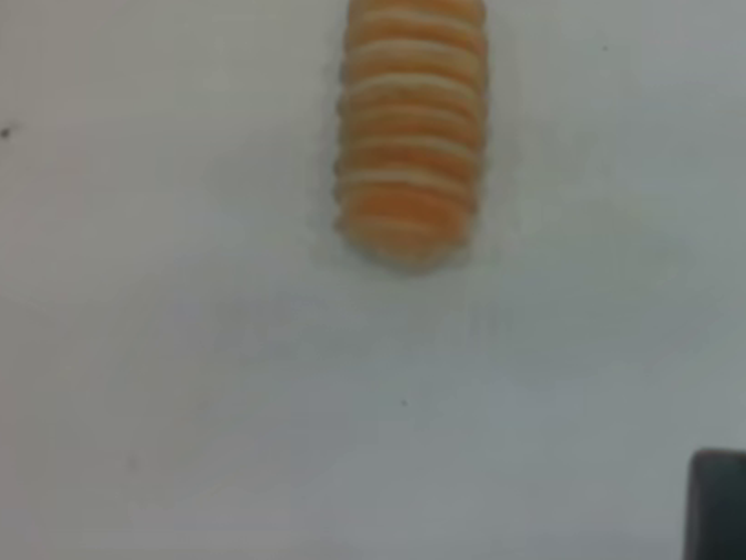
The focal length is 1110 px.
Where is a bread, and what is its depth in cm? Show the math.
Location: (410, 108)
Opposite edges: (337, 111), (484, 119)
Size in the image = √((484 - 337)² + (119 - 111)²) = 147 px
Actual size ≈ 6.2 cm
Depth = focal length · actual size / size in the image = 1110 · 6.2 / 147 = 46.8 cm
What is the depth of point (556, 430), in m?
0.438
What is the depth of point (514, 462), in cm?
43.3
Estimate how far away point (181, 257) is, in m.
0.473
